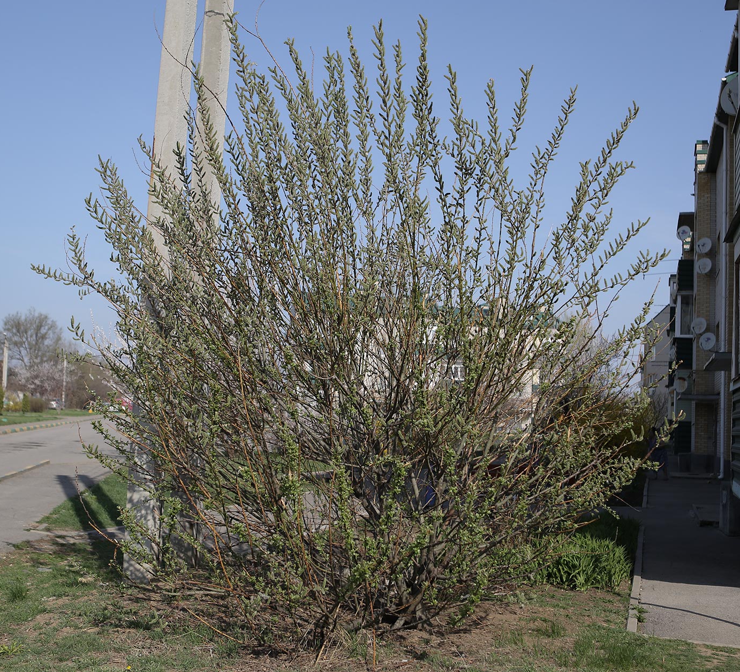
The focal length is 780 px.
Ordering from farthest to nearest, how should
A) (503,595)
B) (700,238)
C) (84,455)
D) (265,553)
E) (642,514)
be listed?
(700,238) > (84,455) > (642,514) > (503,595) > (265,553)

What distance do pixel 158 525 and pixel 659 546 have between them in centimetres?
721

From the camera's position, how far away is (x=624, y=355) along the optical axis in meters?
5.46

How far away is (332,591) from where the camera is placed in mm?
4926

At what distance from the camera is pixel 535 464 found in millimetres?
6014

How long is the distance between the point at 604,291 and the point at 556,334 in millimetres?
447

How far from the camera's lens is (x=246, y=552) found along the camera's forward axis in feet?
18.6

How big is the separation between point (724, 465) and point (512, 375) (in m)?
15.3

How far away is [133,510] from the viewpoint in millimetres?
5529

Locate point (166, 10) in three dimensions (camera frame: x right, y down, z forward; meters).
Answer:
(-2.02, -3.23, 7.71)

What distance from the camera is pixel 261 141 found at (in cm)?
510

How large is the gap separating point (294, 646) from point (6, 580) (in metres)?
3.51

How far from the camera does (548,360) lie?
5.38 m

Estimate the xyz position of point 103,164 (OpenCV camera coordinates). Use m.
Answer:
(-1.88, -1.21, 5.48)

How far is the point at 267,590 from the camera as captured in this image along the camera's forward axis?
15.1ft

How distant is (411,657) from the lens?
5.07 metres

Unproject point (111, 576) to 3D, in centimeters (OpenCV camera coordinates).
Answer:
(-245, 228, 739)

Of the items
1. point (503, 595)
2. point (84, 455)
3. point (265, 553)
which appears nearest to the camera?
point (265, 553)

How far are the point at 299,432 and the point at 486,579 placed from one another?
1.50 metres

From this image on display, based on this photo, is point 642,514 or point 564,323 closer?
point 564,323

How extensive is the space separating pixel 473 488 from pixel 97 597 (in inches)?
148

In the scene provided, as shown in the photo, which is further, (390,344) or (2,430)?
(2,430)

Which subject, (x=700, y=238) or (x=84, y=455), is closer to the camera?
(x=84, y=455)
